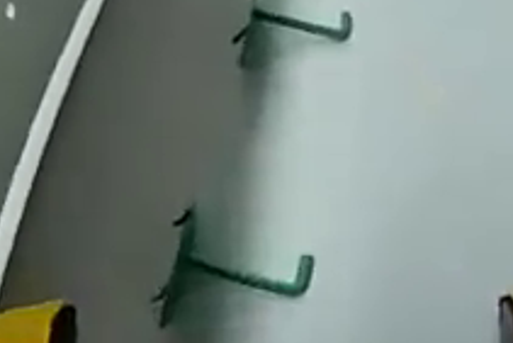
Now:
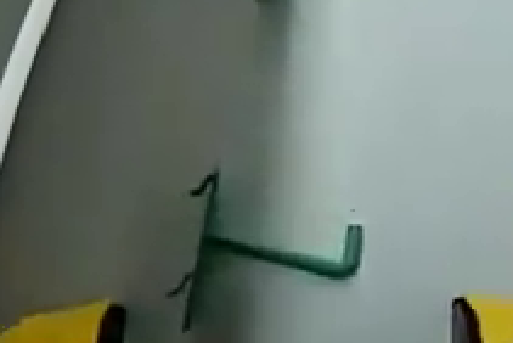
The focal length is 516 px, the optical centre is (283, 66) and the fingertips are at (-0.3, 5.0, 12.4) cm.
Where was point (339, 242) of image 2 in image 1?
[293, 267]
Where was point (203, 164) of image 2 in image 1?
[184, 200]
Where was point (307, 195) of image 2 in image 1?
[272, 227]
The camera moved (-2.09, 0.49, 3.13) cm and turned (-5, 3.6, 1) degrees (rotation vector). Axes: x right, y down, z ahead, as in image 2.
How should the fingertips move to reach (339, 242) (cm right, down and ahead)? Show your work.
Same point in image 1: (293, 267)
Lens distortion: significant, but it mostly cancels in the depth
With the camera's turn undone = (293, 267) rotated by (5, -3.6, -1) degrees = (264, 217)
Shift in x = 264 - 339 = -75 px
Pixels from centre = 264 - 283 = -19 px
Depth = (focal length * move right - pixels from centre * move ahead) / shift = (516 * (-2.09) - (-19) * 3.13) / (-75) = (-1078.44 - (-59.47)) / (-75) = -1018.97 / (-75) = 13.6 cm
Right of the camera: about 1.5 cm
Down from the camera: about 4.8 cm
From the fingertips = (right, down, depth) - fingertips = (1.5, 4.8, 13.6) - (-0.3, 5.0, 12.4) = (1.8, -0.2, 1.2) cm
Is that point where the fingertips would close? maybe
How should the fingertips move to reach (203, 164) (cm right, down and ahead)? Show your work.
Same point in image 1: (184, 200)
Lens distortion: small
With the camera's turn undone = (184, 200) rotated by (5, -3.6, -1) degrees = (154, 156)
Shift in x = 154 - 203 = -49 px
Pixels from centre = 154 - 283 = -129 px
Depth = (focal length * move right - pixels from centre * move ahead) / shift = (516 * (-2.09) - (-129) * 3.13) / (-49) = (-1078.44 - (-403.77)) / (-49) = -674.67 / (-49) = 13.8 cm
Right of the camera = (x - centre x) * depth / focal length = (203 - 283) * 13.8 / 516 = -2.1 cm
Down from the camera = (y - centre y) * depth / focal length = (164 - 66) * 13.8 / 516 = 2.6 cm
From the fingertips = (right, down, depth) - fingertips = (-2.1, 2.6, 13.8) - (-0.3, 5.0, 12.4) = (-1.8, -2.4, 1.4) cm
Is that point where the fingertips would close? no
